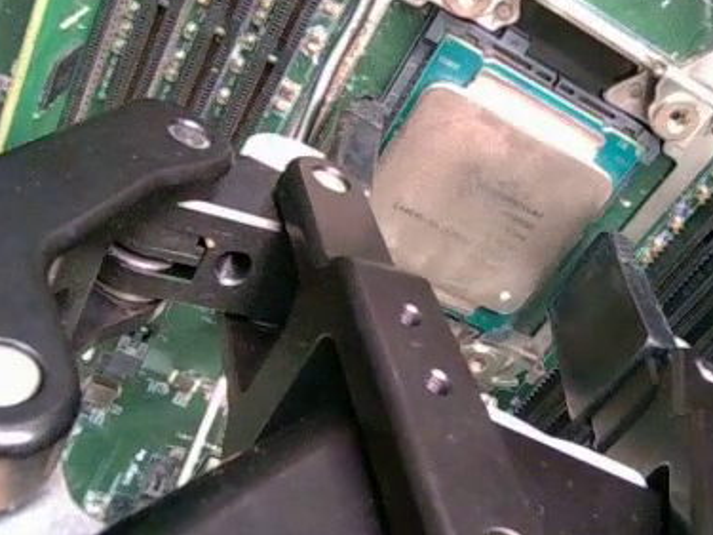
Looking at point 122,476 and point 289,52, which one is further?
point 122,476

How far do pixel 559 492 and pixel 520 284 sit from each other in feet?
0.26

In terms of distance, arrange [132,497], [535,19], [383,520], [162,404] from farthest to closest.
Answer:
[132,497] → [162,404] → [535,19] → [383,520]

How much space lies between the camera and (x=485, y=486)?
6.6 centimetres

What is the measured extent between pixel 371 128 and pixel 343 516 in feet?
0.27

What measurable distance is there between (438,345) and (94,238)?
39mm

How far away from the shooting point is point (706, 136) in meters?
0.14

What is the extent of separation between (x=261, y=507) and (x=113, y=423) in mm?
145

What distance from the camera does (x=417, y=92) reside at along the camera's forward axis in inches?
5.33

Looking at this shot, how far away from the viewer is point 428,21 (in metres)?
0.13

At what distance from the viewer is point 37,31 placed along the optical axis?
0.11 m

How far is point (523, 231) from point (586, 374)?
34 mm

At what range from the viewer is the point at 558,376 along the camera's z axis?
17.8 centimetres

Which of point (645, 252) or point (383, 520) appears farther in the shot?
point (645, 252)

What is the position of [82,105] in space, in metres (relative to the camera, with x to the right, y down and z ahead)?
(-0.050, -0.030, 0.142)

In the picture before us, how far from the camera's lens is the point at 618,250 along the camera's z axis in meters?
0.14

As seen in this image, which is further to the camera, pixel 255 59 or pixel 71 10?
pixel 255 59

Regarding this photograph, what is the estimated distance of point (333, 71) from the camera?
0.456 ft

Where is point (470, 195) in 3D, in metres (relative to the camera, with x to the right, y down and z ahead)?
(0.022, -0.014, 0.143)

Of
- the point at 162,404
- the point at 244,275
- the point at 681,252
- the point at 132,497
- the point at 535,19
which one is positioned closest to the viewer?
the point at 244,275

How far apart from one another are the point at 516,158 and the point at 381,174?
0.084 feet

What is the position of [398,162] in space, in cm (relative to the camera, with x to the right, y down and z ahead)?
(0.8, -2.0, 14.0)

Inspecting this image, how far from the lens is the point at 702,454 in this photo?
0.298ft
